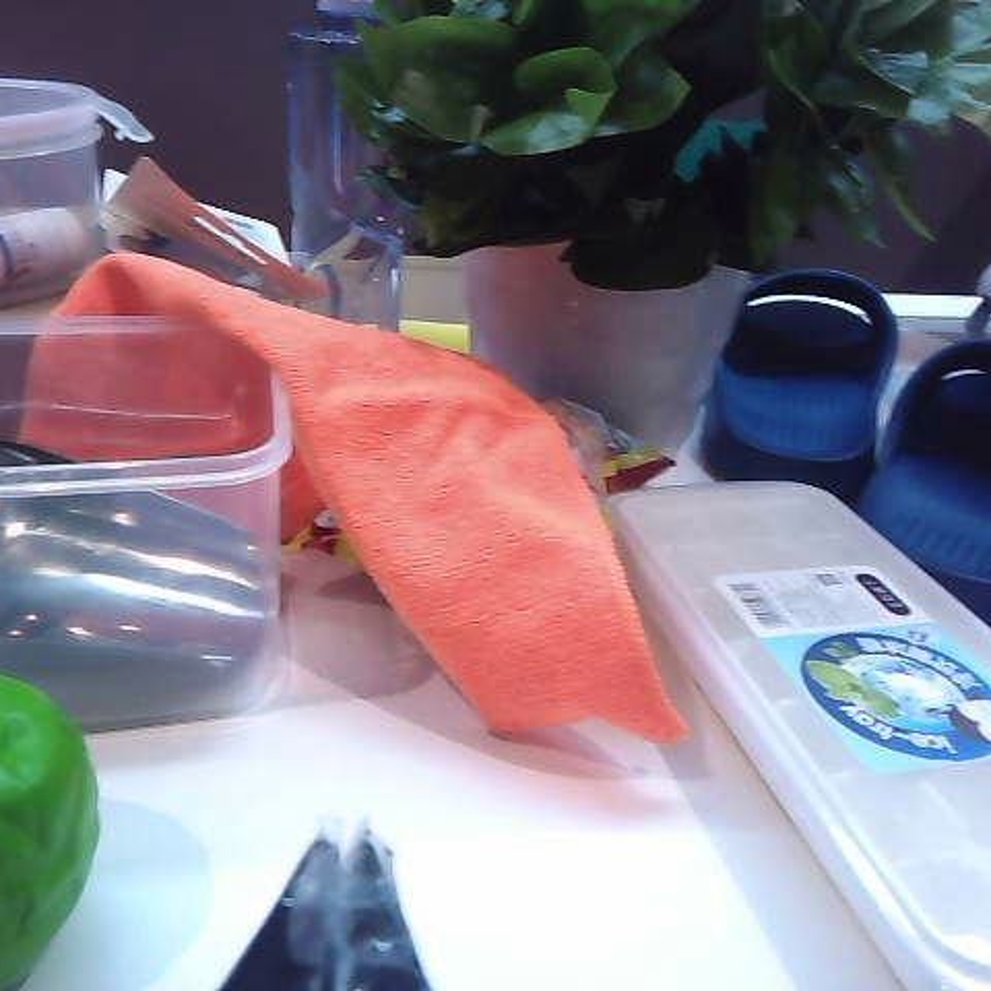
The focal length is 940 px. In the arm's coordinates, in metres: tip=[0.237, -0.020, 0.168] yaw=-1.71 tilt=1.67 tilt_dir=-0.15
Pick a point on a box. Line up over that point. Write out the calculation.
Box: pixel (168, 465)
Going straight down, the gripper lands: below the image
Offset right in the image ~ -0.071 m
Offset up in the image ~ 0.185 m
Image right, in the arm's axes = (cos(yaw), sin(yaw)) = (cos(-1.71), sin(-1.71)) = (-0.139, -0.990)
Image up, in the arm's axes = (-sin(yaw), cos(yaw)) = (0.990, -0.139)
Move = offset right * image right + offset up * image up = -0.071 * (-0.139, -0.990) + 0.185 * (0.990, -0.139) = (0.193, 0.045) m
Target = tip + move = (0.237, -0.020) + (0.193, 0.045) = (0.430, 0.025) m
Distance to move = sqrt(0.193**2 + 0.045**2) = 0.198 m
Lined up to begin with (within 0.02 m)? 0.198 >= 0.02, so no
